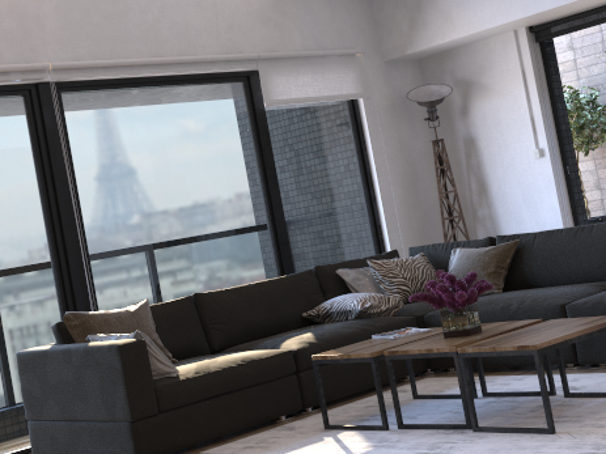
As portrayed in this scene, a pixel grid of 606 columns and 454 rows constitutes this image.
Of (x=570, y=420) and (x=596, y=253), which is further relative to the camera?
(x=596, y=253)

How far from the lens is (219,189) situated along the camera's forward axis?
7499 mm

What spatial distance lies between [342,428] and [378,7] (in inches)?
160

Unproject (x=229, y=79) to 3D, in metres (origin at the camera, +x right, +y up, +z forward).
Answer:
(-0.49, 0.98, 7.65)

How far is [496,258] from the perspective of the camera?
6.98 metres

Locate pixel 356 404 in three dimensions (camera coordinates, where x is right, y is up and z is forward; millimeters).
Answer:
(274, -916, 6046)

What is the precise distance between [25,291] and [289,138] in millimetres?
2322

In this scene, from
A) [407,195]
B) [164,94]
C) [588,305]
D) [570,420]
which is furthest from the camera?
[407,195]

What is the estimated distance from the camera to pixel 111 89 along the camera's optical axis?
23.0 feet

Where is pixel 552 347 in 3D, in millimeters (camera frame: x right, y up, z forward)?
(973, -468, 4617)

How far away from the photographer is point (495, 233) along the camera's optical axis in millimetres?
8559

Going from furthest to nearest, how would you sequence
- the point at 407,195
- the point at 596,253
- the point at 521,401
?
the point at 407,195 → the point at 596,253 → the point at 521,401

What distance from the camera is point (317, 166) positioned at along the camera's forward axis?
812 cm

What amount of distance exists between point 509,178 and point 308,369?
116 inches

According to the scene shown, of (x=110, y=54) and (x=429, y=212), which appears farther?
(x=429, y=212)

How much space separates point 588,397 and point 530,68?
352 cm

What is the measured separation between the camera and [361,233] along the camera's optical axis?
27.3ft

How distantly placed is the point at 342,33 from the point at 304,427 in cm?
358

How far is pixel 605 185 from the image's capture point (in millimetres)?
11528

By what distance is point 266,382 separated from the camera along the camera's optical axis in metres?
5.89

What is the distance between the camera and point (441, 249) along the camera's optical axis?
24.6 feet

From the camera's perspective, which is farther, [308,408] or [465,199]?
[465,199]

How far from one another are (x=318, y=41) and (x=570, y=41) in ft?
14.0
